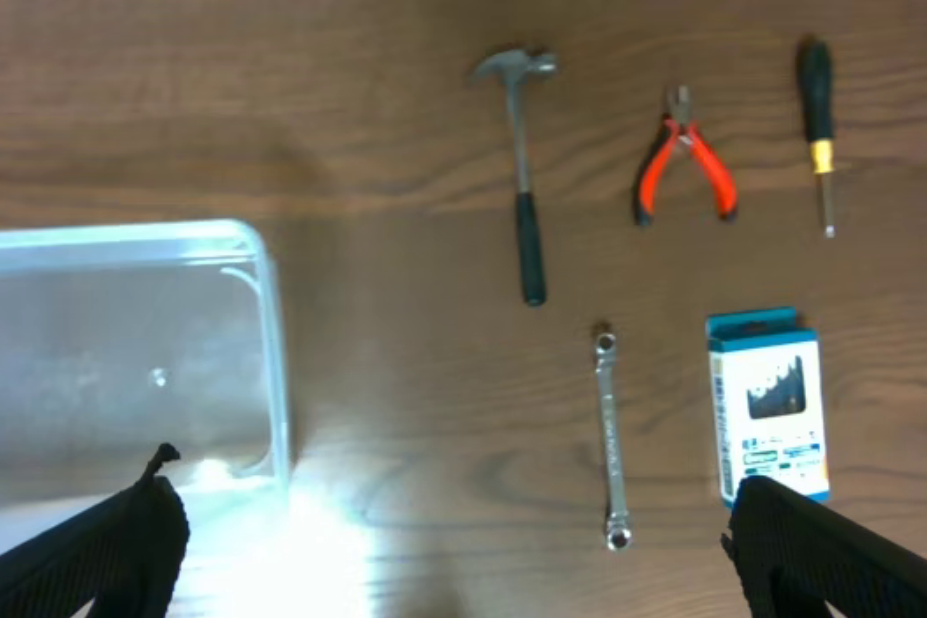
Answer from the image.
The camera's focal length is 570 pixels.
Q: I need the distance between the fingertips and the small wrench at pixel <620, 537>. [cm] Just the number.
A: 38.5
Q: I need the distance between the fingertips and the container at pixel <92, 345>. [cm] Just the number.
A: 38.5
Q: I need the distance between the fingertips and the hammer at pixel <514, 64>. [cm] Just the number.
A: 38.8
